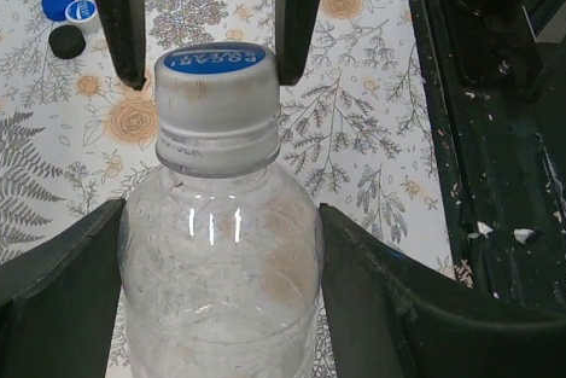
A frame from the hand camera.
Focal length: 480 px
Suppose the bottle near (221,234) and the black cap near (65,39) swapped positions. From the camera's view, which side of the bottle near (221,234) would the black cap near (65,39) sit on, left or right?
Right
First claim: the bottle near (221,234) is nearer the camera than the black cap near (65,39). Second claim: the black cap near (65,39) is nearer the camera than the bottle near (221,234). Which is false, the first claim or the second claim?
The second claim
If a flash went off at the camera, which object would its light reach first, the black cap near (65,39) or the bottle near (221,234)?
The bottle
To help someone find the black cap near (65,39), should I tell them to look right of the bottle near (221,234) in the image?
No
